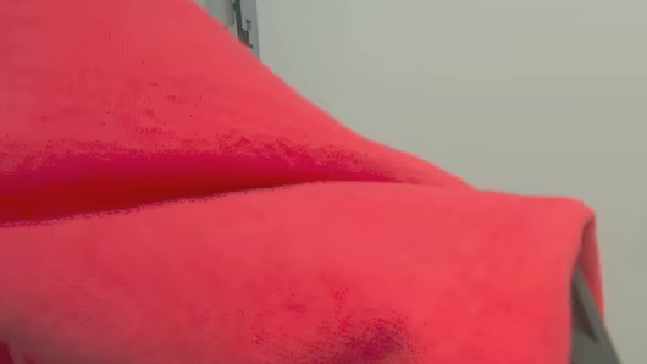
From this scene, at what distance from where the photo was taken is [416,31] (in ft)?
2.120

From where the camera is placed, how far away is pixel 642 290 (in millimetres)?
568

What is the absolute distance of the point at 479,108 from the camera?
627mm

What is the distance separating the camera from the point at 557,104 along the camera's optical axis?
0.570 m

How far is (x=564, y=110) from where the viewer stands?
566 mm

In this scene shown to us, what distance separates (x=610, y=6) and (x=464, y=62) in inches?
6.50

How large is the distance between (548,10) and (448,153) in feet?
0.639

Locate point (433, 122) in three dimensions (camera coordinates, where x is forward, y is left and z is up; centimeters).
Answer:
(66.9, -12.2, 6.7)

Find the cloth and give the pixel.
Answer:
(211, 285)

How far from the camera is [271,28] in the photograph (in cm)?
77.2

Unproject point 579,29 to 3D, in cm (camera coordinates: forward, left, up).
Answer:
(53.3, -23.8, 14.7)

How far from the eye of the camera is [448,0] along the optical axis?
61.1 centimetres

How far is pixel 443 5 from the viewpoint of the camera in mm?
616
